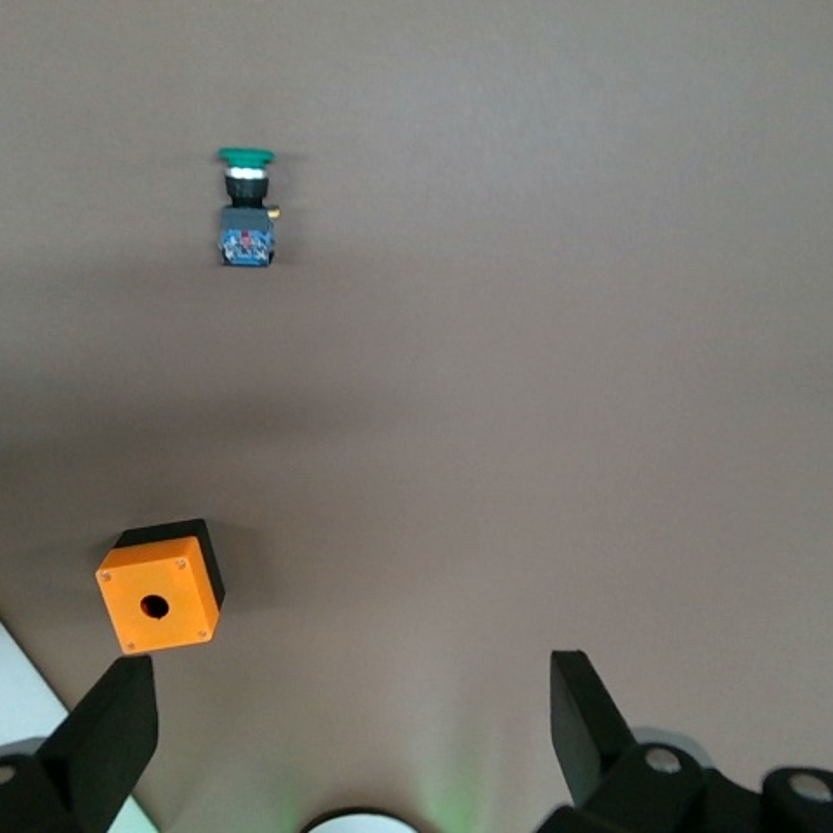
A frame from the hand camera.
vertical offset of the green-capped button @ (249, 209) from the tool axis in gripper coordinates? 0.170 m up
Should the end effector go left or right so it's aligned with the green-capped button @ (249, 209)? Left
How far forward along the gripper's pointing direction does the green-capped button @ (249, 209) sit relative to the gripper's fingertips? Approx. 0.326 m
